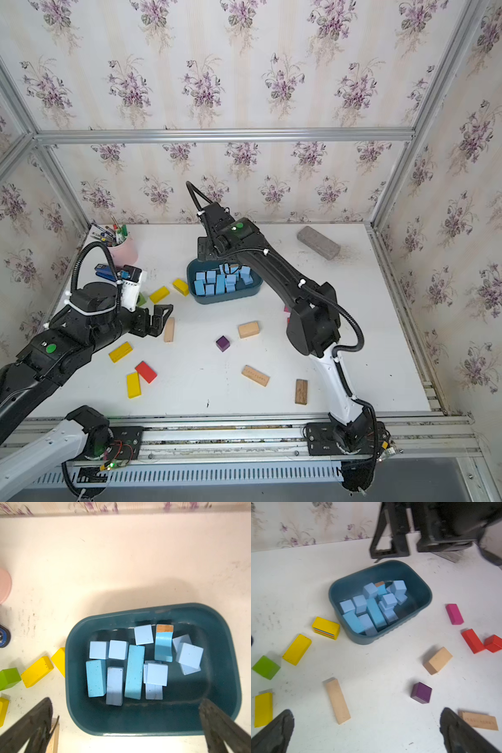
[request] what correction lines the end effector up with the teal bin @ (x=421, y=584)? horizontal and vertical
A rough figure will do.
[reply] Shift it 146 millimetres to the right and 14 millimetres up.
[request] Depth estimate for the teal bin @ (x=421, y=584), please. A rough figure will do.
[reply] About 401 millimetres from the camera.
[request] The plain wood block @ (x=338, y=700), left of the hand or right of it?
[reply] Left, judging by the image.
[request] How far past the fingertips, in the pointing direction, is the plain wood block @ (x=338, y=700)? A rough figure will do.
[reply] About 138 millimetres, forward only.
